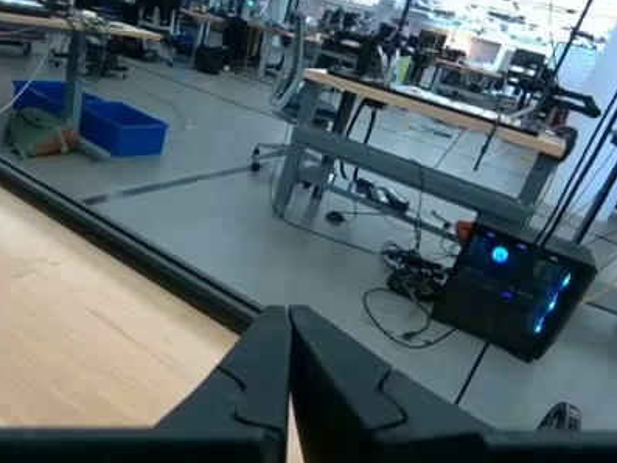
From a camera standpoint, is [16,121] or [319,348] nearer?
[319,348]

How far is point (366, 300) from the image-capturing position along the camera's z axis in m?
2.275

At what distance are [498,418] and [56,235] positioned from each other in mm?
1736

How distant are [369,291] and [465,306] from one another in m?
0.411

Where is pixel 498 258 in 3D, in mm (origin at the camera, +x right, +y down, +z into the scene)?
(774, 114, 2209)

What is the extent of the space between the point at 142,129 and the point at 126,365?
3.085 m

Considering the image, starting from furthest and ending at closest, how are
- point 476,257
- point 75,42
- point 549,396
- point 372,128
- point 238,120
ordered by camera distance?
1. point 238,120
2. point 372,128
3. point 75,42
4. point 476,257
5. point 549,396

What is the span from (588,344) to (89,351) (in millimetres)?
2682

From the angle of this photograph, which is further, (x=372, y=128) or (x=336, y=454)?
(x=372, y=128)

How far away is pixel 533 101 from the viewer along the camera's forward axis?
9.898ft

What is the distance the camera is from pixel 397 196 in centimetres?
293.1

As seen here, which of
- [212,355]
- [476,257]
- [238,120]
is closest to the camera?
[212,355]

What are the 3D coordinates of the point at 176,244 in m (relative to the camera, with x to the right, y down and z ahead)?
(-0.602, 0.060, 2.222)

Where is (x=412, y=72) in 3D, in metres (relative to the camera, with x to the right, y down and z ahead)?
(0.578, -0.907, 2.981)

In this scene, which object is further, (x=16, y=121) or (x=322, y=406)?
(x=16, y=121)

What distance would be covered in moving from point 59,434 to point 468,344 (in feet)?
7.547

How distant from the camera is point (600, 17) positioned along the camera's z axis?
12.512 feet

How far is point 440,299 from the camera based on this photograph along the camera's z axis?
232.0cm

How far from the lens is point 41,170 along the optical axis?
254.1cm

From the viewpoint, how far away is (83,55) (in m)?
2.728

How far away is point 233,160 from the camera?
3.600m

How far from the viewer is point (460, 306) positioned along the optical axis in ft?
7.499

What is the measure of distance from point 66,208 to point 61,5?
8.525ft
